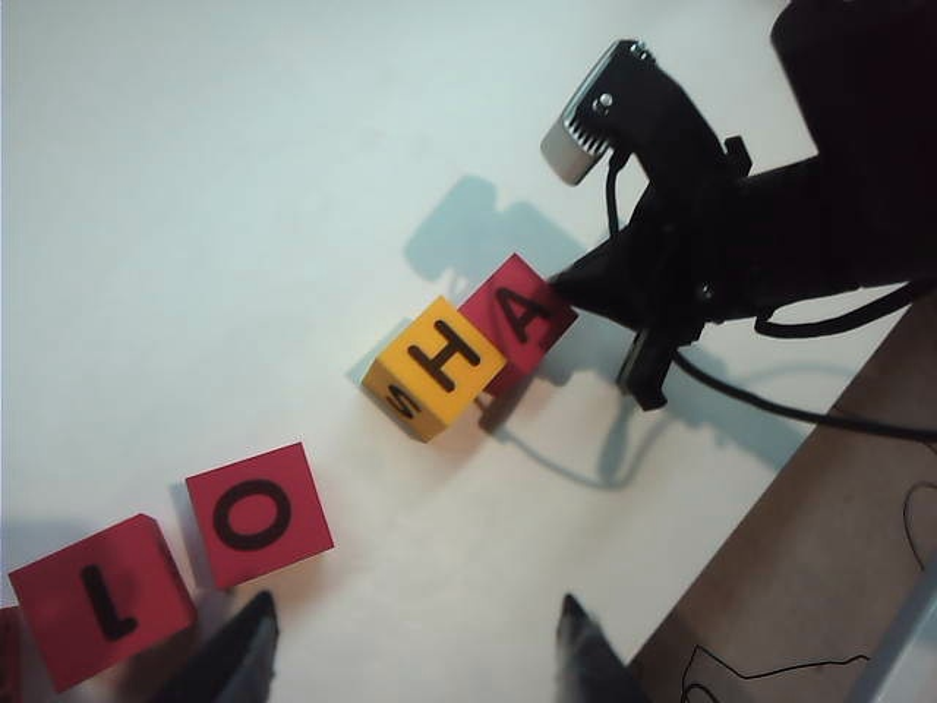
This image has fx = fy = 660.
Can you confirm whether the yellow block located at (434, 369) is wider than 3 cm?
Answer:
Yes.
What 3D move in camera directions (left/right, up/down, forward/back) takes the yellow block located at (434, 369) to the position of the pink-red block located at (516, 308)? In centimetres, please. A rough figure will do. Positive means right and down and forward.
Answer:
[4, -3, 3]
